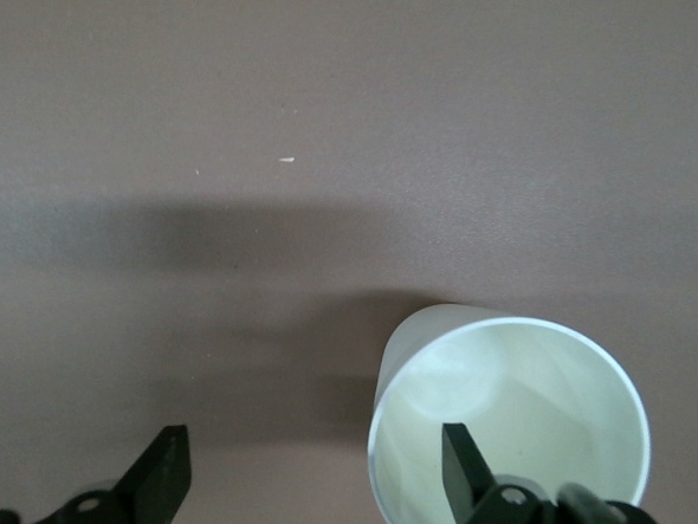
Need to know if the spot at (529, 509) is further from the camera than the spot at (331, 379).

no

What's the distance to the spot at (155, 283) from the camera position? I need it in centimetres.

19.9 centimeters

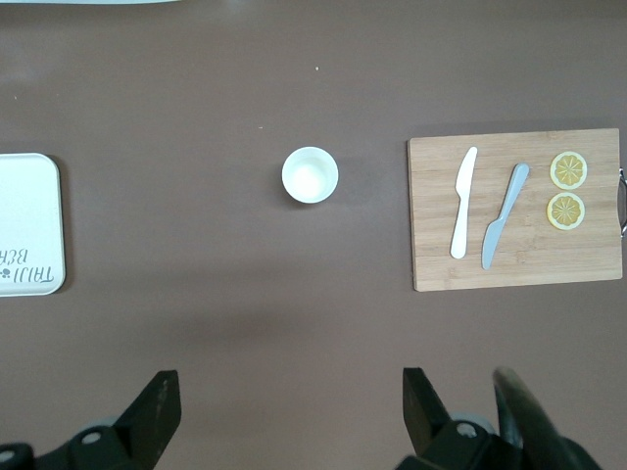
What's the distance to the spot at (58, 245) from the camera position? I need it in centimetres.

58.8 centimeters

